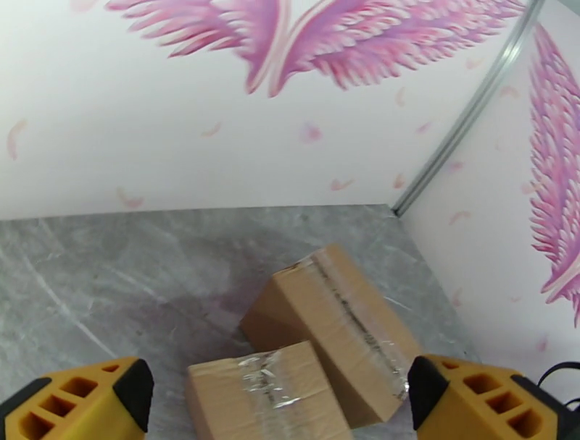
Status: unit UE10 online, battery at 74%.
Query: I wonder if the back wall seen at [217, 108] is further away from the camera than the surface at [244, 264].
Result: No.
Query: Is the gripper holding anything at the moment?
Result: No, its yellow and black fingers are open with nothing gripped between them.
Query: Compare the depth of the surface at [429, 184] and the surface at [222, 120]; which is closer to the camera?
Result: The surface at [222, 120].
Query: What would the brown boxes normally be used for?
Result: Cardboard boxes like these are normally used for packing, storing or shipping things.
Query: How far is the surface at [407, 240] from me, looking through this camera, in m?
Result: 0.839 m.
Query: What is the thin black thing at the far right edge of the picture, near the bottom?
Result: It looks like a thin black cable or wire, curving in from the edge.
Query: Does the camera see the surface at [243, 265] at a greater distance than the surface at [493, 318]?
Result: No.
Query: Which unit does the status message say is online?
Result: UE10
